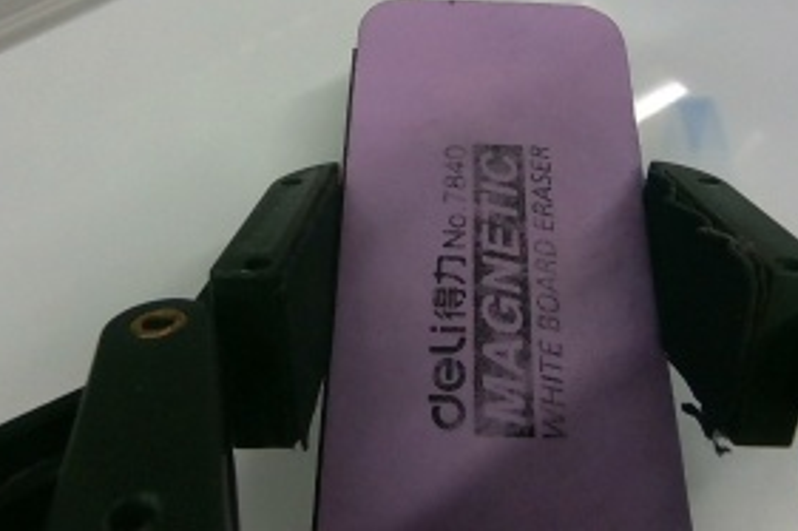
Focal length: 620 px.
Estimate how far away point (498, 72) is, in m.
0.10
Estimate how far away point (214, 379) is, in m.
0.06
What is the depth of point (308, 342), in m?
0.07
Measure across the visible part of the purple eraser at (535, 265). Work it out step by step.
True size ≈ 4.3 cm
Edge pixels: (342, 265), (648, 265)
Apparent size = 648 - 342 = 306 px
